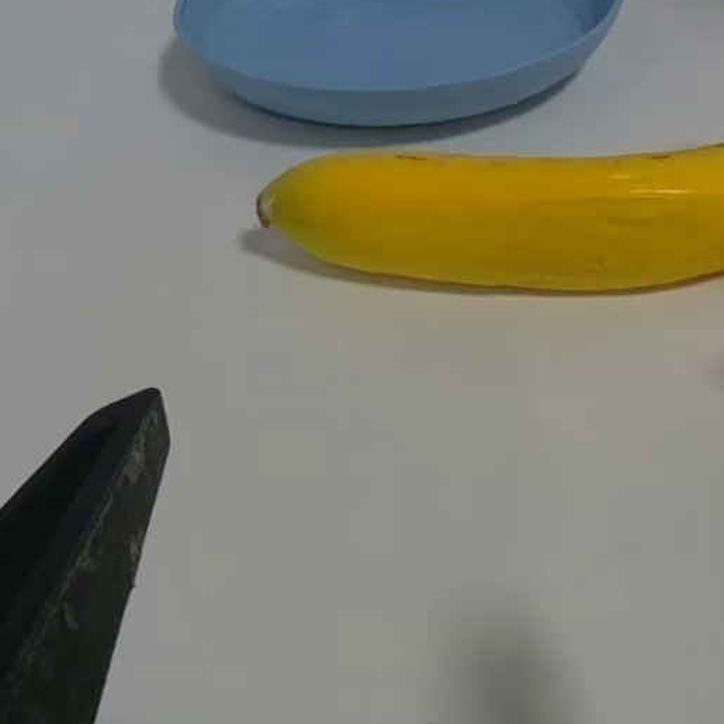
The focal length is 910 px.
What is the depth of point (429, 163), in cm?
28.1
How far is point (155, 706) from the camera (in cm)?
19.7
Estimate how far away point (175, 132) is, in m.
0.382
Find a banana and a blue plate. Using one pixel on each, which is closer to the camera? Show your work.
Banana: pixel (655, 217), depth ≈ 26.9 cm
Blue plate: pixel (367, 24), depth ≈ 44.1 cm
Compare the depths: 26.9 < 44.1
Closer to the camera: banana
